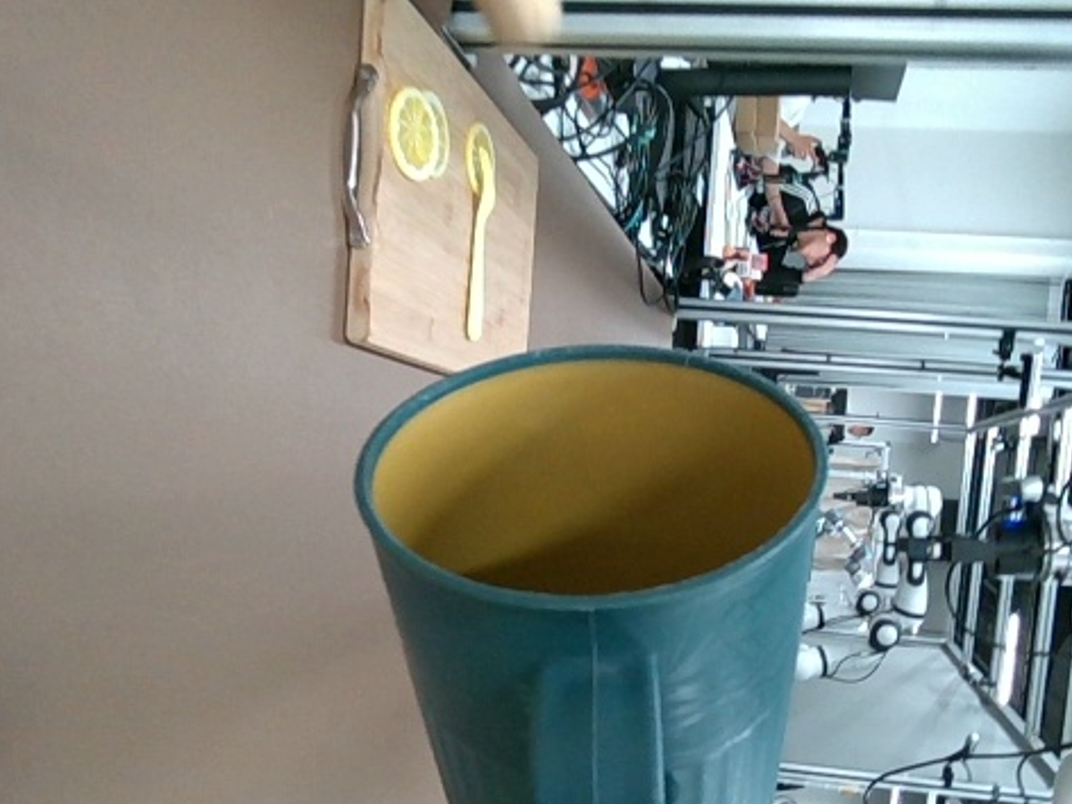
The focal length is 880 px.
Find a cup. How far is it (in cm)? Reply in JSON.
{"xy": [596, 621], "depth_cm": 12.2}
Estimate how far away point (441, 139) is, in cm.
65.7
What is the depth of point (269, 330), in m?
0.508
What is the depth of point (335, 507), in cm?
59.8
